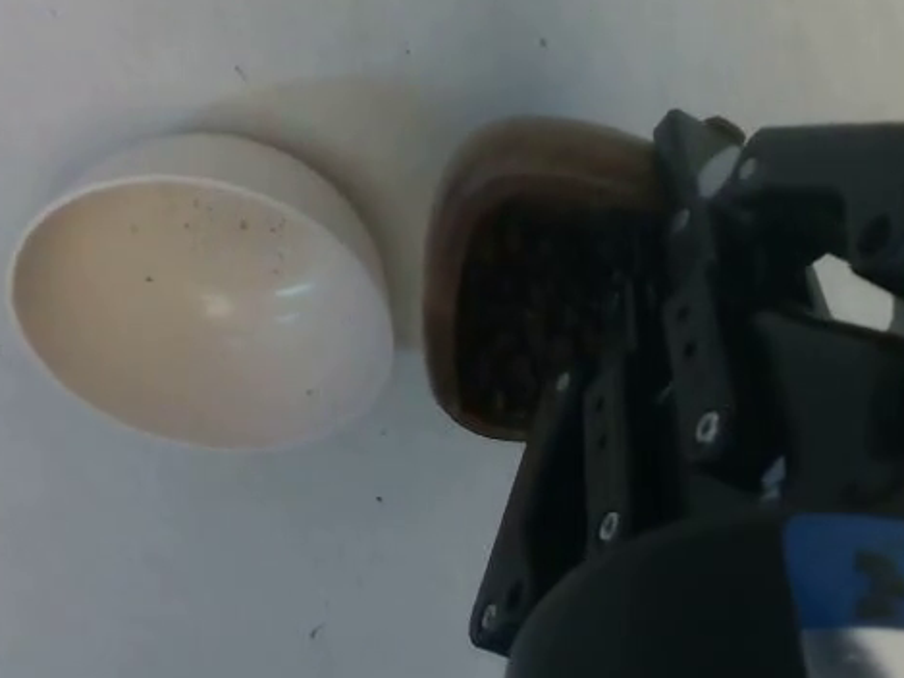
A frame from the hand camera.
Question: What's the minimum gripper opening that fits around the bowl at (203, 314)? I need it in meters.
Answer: Approximately 0.115 meters

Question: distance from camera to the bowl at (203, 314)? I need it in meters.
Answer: Approximately 0.424 meters

